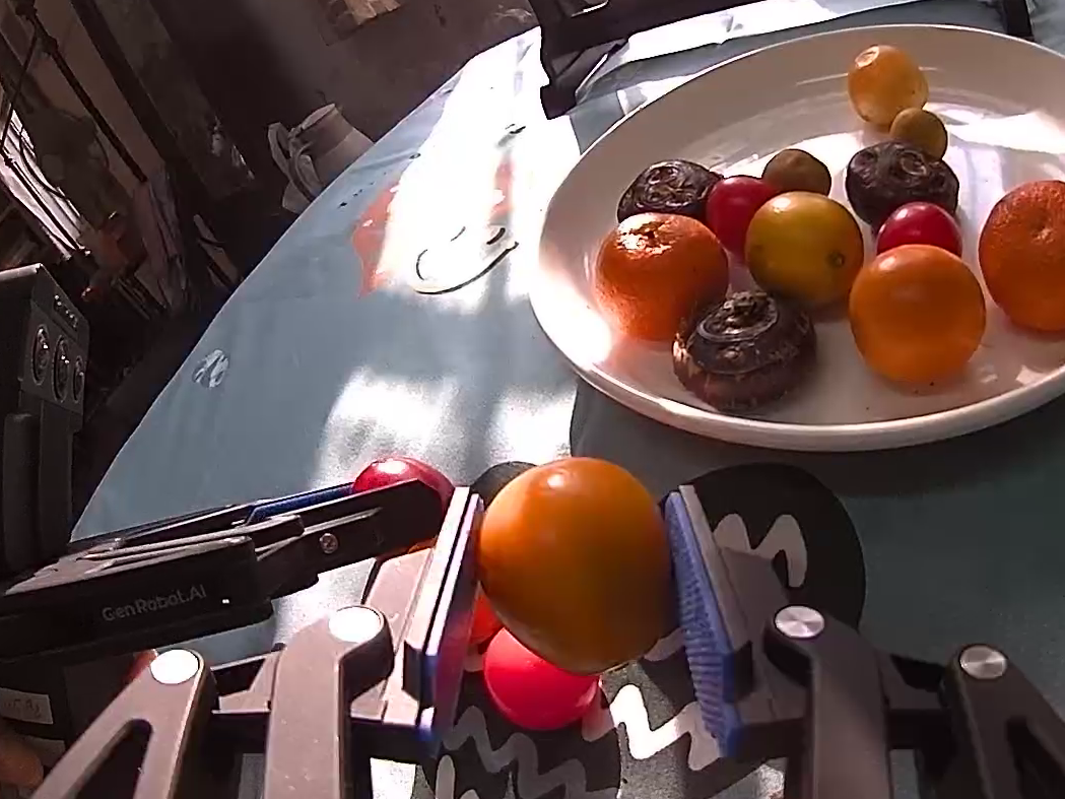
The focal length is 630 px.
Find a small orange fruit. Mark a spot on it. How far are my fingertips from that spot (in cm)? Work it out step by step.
Where the fingertips would meet: at (585, 520), depth ~ 12.9 cm
Small orange fruit: at (658, 269), depth ~ 19.5 cm
Ahead = object depth - fingertip depth = 19.5 - 12.9 = 6.6 cm
Right of the fingertips ~ 2.4 cm
Down from the fingertips ~ -6.1 cm
Straight-line distance = sqrt(ahead**2 + right**2 + down**2) = sqrt(6.6**2 + 2.4**2 + (-6.1)**2) = 9.3 cm
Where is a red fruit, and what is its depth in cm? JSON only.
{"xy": [918, 223], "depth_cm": 16.8}
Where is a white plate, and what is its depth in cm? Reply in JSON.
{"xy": [1024, 114], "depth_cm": 21.2}
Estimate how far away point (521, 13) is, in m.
1.03
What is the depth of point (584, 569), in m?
0.10
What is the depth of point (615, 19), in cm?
45.3
